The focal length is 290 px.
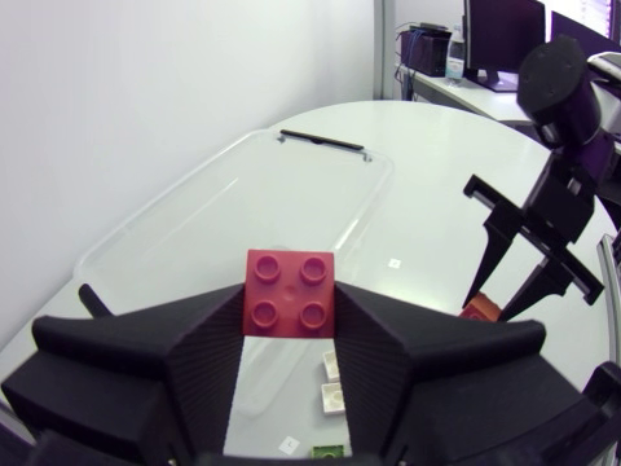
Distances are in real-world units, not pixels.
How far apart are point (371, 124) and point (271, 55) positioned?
341 mm

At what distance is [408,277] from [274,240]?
202mm

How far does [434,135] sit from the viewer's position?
0.712 m

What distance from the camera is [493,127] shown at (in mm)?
760

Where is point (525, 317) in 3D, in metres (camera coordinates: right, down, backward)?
(0.307, 0.126, -0.323)

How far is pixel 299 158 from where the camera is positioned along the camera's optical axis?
343mm

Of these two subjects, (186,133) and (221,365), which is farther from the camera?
(186,133)

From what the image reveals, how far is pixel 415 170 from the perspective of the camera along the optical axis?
0.590m

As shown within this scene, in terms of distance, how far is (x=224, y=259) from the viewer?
35.9cm

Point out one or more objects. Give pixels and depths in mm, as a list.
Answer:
- red brick [290, 291]: 91 mm
- container [225, 206]: 339 mm

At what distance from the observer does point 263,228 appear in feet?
1.352

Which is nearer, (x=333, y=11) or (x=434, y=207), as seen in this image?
(x=434, y=207)

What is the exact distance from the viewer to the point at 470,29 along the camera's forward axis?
854 mm

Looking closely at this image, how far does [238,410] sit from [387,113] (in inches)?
33.41

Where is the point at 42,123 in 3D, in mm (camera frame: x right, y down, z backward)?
(-411, -161, -285)

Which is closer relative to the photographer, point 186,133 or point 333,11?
point 186,133

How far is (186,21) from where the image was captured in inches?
17.24

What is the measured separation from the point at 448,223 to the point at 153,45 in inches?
24.64
